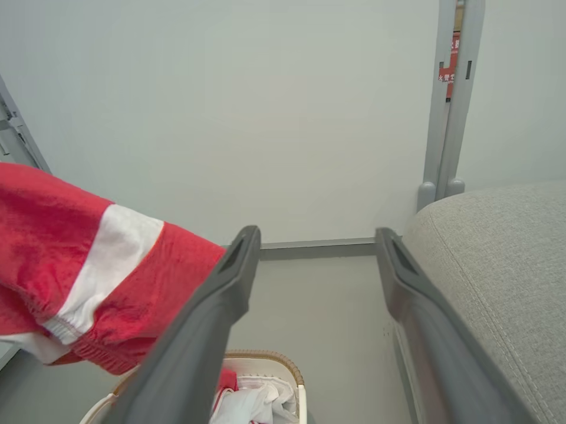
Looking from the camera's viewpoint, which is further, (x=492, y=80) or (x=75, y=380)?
(x=75, y=380)

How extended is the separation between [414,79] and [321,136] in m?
0.224

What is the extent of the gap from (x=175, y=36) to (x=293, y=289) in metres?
0.627

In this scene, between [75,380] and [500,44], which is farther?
[75,380]

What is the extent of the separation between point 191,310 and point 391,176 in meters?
0.676

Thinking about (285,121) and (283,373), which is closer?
(283,373)

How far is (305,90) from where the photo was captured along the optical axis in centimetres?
60.9

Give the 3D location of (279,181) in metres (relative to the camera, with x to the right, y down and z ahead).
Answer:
(-0.006, -0.076, 0.720)

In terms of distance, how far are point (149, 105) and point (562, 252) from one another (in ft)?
2.484

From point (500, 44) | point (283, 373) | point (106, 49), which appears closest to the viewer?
point (283, 373)

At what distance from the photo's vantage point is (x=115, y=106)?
0.673 m

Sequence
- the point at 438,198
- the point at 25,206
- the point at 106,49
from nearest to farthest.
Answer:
1. the point at 25,206
2. the point at 106,49
3. the point at 438,198

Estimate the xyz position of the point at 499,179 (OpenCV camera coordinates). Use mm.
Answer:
(522, -77, 649)

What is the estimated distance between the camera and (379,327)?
0.613 metres

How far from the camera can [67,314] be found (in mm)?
186

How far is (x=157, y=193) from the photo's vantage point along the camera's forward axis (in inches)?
30.72

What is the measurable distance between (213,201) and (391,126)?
1.566ft

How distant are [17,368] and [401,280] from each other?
961 mm

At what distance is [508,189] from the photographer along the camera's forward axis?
1.283ft

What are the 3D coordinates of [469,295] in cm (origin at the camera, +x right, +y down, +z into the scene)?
(19.2, 8.6, 28.1)

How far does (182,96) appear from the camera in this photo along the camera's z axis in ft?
2.117

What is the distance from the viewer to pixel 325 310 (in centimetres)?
67.8

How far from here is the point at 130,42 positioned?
59.8 centimetres
